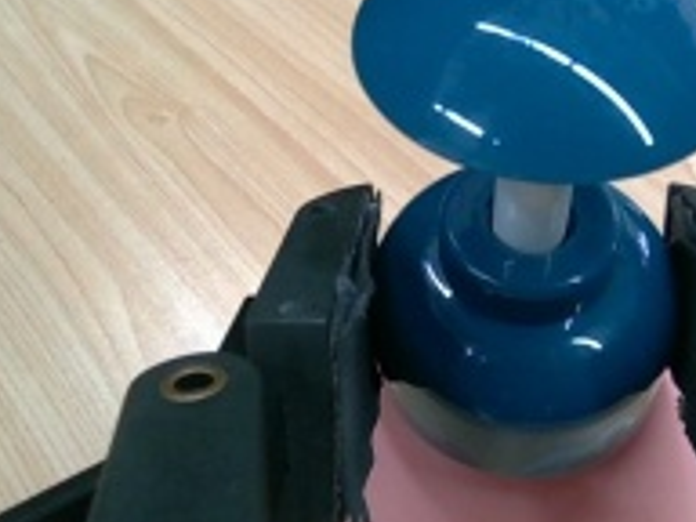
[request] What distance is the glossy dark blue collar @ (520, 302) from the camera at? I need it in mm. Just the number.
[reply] 74
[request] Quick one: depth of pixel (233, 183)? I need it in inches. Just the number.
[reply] 14.1
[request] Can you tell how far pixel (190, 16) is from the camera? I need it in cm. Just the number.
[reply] 42.7
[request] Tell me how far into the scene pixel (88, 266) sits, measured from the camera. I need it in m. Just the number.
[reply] 0.336
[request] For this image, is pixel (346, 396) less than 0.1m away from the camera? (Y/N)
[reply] Y
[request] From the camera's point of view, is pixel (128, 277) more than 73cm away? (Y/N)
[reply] N
